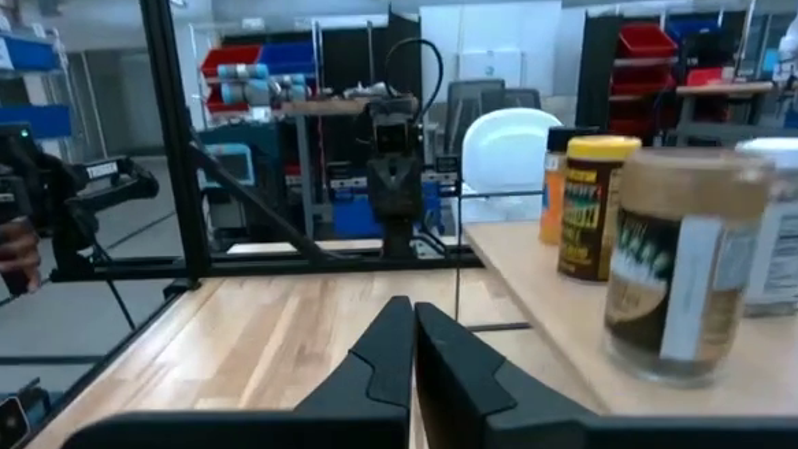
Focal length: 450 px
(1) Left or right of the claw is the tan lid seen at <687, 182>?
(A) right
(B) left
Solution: (A)
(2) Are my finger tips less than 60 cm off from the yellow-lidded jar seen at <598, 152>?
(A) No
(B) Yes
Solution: (B)
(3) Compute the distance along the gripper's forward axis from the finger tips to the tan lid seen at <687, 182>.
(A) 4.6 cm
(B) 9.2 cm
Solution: (B)
